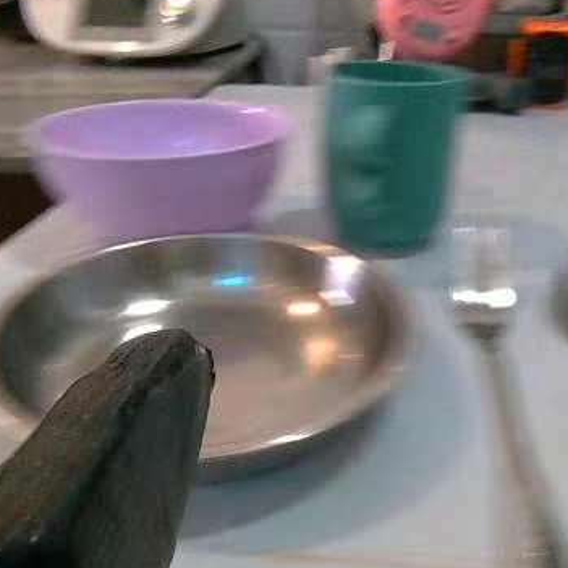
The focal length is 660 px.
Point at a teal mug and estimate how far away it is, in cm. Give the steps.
Pixel: (392, 110)
Edges: (326, 149), (451, 162)
Apparent size = sqrt((451 - 326)**2 + (162 - 149)**2) = 126 px
True size ~ 6.7 cm
Distance from the camera = focal length * true size / apparent size = 660 * 6.7 / 126 = 35.1 cm
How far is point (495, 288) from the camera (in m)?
0.319
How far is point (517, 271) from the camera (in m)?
0.367
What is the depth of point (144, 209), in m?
0.332
